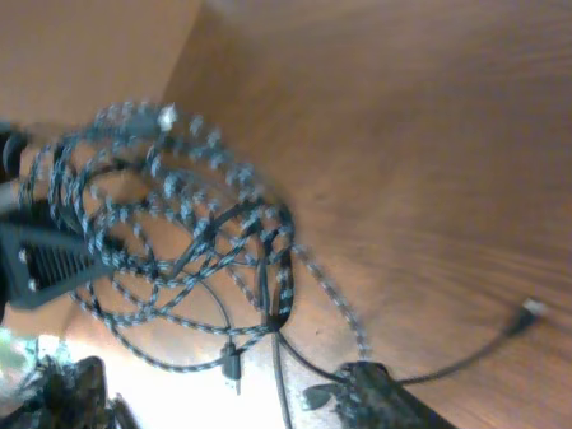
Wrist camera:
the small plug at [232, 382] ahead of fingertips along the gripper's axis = 0.26 m
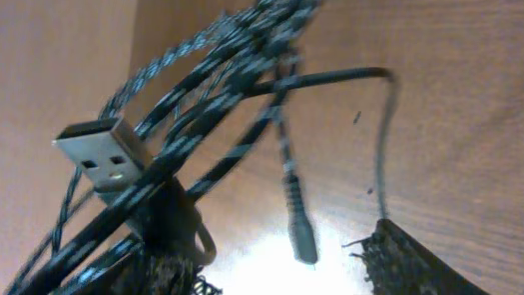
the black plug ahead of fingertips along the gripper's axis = 0.17 m
